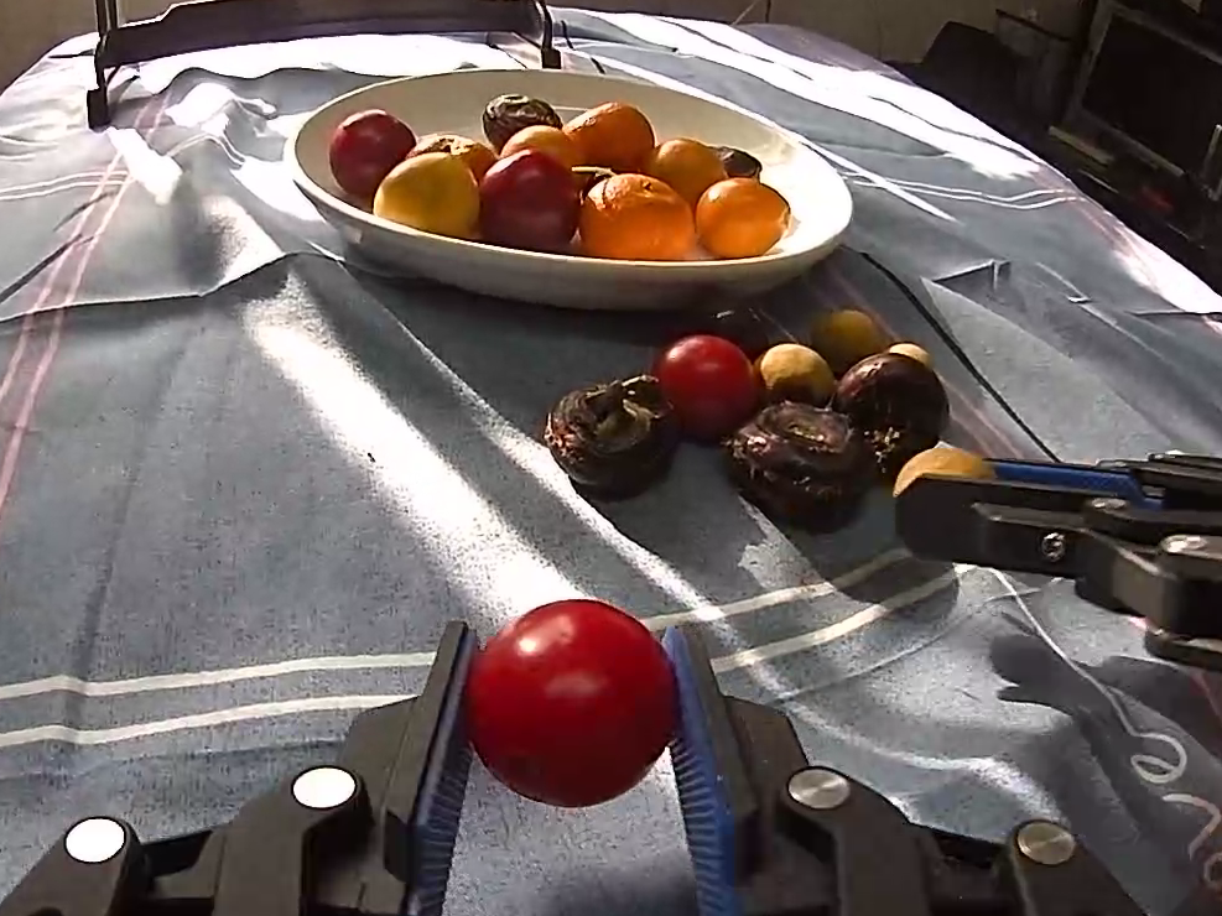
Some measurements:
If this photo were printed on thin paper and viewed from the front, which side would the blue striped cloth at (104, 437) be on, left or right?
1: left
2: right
1: left
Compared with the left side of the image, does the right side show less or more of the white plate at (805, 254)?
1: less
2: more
2: more
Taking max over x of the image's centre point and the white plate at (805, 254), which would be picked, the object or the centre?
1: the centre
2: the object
2: the object
